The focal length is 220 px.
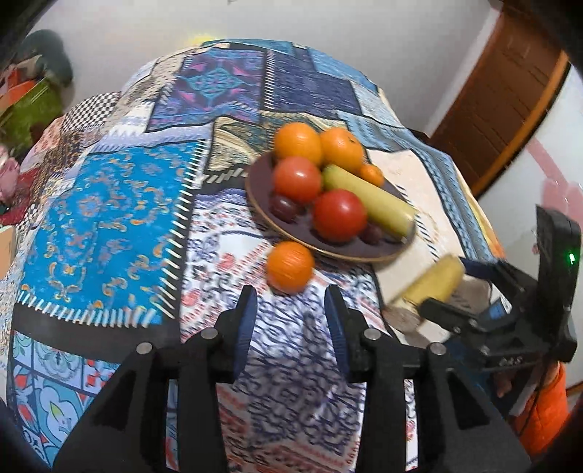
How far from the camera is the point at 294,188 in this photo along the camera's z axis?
19.1 cm

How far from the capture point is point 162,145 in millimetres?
264

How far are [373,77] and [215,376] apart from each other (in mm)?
1843

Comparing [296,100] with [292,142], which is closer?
[292,142]

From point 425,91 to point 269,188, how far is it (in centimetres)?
210.6

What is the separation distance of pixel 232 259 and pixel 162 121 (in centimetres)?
29.2

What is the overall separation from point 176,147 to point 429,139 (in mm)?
2398

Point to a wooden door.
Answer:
(499,108)

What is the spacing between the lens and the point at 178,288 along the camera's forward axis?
0.152 m

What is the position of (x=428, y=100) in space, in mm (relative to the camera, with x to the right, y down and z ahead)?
(1275, -1260, 1526)

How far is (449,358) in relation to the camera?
5.4 centimetres

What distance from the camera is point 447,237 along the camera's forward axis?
0.254 meters

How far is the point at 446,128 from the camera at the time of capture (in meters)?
1.612

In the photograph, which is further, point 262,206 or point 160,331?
point 262,206

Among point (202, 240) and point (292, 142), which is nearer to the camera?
point (202, 240)

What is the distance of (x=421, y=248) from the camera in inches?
9.21

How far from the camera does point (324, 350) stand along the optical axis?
139 mm

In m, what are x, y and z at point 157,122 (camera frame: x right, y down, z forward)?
(-0.224, -0.186, 0.288)
